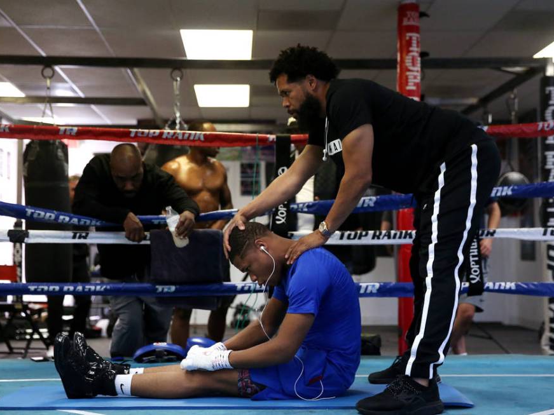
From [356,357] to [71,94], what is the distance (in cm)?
776

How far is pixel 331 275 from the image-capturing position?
215 cm

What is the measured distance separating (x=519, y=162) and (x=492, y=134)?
22.4ft

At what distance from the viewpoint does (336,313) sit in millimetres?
2202

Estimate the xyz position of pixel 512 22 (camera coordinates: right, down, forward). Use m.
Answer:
(2.32, -1.82, 6.26)

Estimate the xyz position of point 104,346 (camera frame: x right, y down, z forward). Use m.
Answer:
(-1.88, 1.51, 6.85)

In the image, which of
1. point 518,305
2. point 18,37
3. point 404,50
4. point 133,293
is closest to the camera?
point 133,293

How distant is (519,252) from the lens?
985 centimetres

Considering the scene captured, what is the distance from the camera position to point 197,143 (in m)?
3.52

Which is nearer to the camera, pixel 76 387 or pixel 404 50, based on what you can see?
pixel 76 387

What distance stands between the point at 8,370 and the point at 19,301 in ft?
12.3

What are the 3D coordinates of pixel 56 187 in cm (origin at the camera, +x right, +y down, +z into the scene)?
(-159, -14, 452)

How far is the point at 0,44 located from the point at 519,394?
647cm

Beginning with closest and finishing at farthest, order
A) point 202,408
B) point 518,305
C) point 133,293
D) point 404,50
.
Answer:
1. point 202,408
2. point 133,293
3. point 404,50
4. point 518,305

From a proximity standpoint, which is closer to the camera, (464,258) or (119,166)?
(464,258)

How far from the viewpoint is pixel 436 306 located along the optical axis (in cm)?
207

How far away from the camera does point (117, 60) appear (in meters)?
3.97

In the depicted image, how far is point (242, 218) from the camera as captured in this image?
2.31m

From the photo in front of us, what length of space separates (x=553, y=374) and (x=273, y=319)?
1413 millimetres

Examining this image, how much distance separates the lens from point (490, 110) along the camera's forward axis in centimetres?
961

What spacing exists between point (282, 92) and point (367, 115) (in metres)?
0.36

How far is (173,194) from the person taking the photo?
11.9 ft

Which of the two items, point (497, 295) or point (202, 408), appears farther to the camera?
point (497, 295)
